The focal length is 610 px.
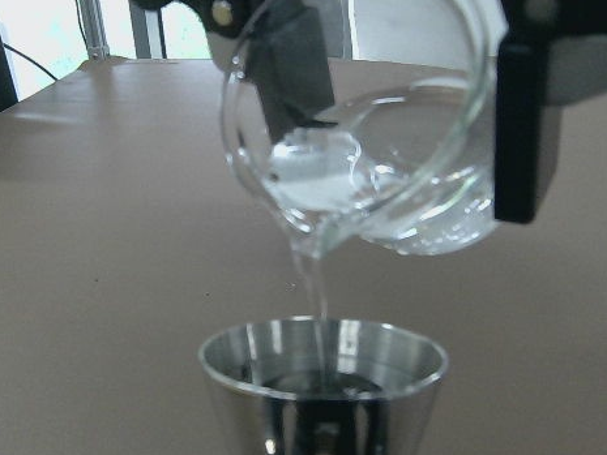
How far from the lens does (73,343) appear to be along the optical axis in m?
0.404

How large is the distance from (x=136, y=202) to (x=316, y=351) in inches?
19.67

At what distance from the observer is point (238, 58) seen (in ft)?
0.430

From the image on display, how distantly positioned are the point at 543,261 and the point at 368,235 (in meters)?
0.390

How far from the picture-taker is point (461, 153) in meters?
0.130

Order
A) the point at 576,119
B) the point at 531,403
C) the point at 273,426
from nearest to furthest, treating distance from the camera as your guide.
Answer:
the point at 273,426 → the point at 531,403 → the point at 576,119

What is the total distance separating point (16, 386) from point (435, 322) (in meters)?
0.277

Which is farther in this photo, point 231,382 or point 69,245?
point 69,245

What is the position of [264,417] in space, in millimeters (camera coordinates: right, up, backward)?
(-7, -32, -102)

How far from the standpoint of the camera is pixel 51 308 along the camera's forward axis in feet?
1.446

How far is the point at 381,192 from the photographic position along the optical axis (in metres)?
0.134

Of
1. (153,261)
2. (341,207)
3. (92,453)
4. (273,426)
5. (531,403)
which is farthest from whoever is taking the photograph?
(153,261)

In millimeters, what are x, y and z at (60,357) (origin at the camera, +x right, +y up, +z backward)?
(-160, -86, -390)

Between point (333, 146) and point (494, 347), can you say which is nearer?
point (333, 146)

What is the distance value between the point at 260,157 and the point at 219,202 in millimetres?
468

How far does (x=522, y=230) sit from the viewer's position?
21.04 inches

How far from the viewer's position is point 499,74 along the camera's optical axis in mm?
108

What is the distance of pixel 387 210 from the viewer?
0.440ft

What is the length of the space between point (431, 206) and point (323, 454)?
2.47 inches

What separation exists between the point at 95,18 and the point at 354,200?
1157mm

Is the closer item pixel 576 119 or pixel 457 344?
pixel 457 344

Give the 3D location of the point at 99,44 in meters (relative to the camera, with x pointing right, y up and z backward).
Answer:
(-0.396, 0.356, -1.170)

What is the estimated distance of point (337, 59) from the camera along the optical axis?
132 mm
